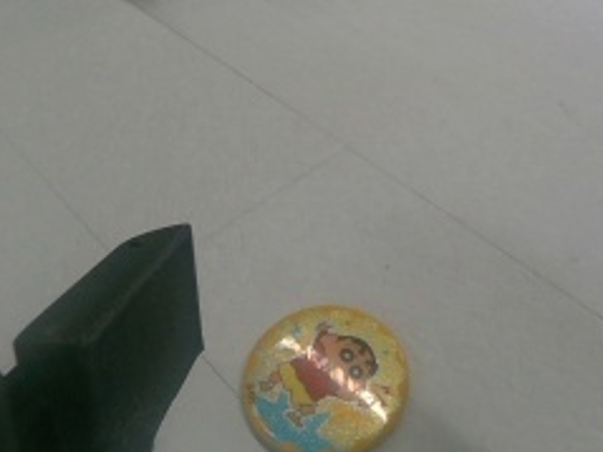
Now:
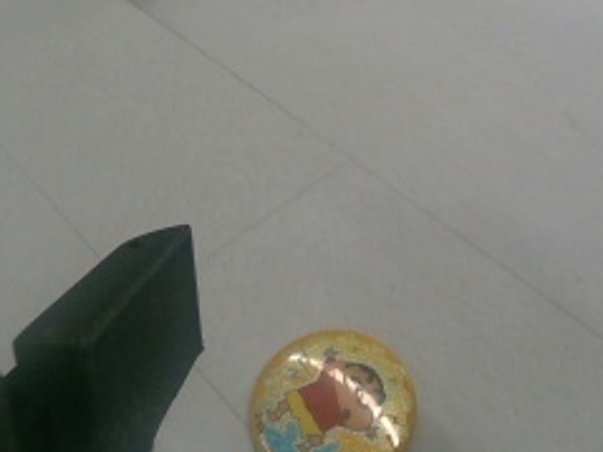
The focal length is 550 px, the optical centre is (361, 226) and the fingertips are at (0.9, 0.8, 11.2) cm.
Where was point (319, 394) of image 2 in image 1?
[311, 366]
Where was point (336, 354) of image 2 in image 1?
[329, 328]
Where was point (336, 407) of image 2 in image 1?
[328, 378]
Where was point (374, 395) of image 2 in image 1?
[366, 366]
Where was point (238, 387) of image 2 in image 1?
[231, 360]
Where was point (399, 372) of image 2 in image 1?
[392, 345]
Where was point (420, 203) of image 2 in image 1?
[415, 188]
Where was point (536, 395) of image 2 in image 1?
[530, 369]
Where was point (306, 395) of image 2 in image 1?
[298, 366]
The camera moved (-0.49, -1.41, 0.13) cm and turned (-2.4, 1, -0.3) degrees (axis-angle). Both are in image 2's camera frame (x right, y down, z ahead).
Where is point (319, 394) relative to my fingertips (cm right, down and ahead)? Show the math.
In image 1: (311, 366)
Lens distortion: small
Without the rotation = (311, 366) rotated by (2.4, -1, 0.3) degrees = (301, 342)
Parallax in y = 342 − 394 = -52 px
Pixels from centre = 342 − 226 = 116 px
Depth = (focal length × move down − pixels from centre × move ahead) ÷ parallax = (550 × (-1.41) − 116 × 0.13) ÷ (-52) = (-775.5 − 15.08) ÷ (-52) = -790.58 ÷ (-52) = 15.2 cm
Right of the camera = (x − centre x) × depth ÷ focal length = (319 − 361) × 15.2 ÷ 550 = -1.2 cm
Down from the camera = (y − centre y) × depth ÷ focal length = (394 − 226) × 15.2 ÷ 550 = 4.6 cm
From the fingertips = (right, down, depth) − fingertips = (-1.2, 4.6, 15.2) − (0.9, 0.8, 11.2) = (-2.1, 3.8, 4.0) cm
Between the fingers? no
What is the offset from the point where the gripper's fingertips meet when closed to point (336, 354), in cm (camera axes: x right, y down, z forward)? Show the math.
In image 1: (329, 328)
Lens distortion: small
Without the rotation = (329, 328) rotated by (2.4, -1, 0.3) degrees = (319, 304)
Parallax in y = 304 − 354 = -50 px
Pixels from centre = 304 − 226 = 78 px
Depth = (focal length × move down − pixels from centre × move ahead) ÷ parallax = (550 × (-1.41) − 78 × 0.13) ÷ (-50) = (-775.5 − 10.14) ÷ (-50) = -785.64 ÷ (-50) = 15.7 cm
Right of the camera = (x − centre x) × depth ÷ focal length = (336 − 361) × 15.7 ÷ 550 = -0.7 cm
Down from the camera = (y − centre y) × depth ÷ focal length = (354 − 226) × 15.7 ÷ 550 = 3.7 cm
From the fingertips = (right, down, depth) − fingertips = (-0.7, 3.7, 15.7) − (0.9, 0.8, 11.2) = (-1.6, 2.9, 4.5) cm
Between the fingers? no
